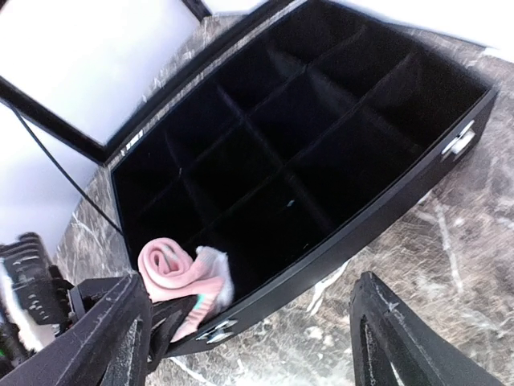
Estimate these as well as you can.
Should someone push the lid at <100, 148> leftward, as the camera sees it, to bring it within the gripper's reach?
no
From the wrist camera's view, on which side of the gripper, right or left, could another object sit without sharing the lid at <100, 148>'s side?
right
